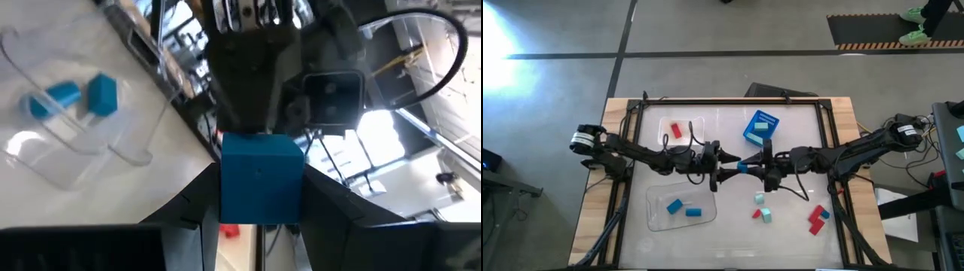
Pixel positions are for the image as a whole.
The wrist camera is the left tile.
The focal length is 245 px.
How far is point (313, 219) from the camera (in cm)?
7.9
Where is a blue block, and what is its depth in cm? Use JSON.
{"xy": [261, 178], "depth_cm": 8.8}
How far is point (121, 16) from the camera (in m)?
0.403
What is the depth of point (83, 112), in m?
0.355
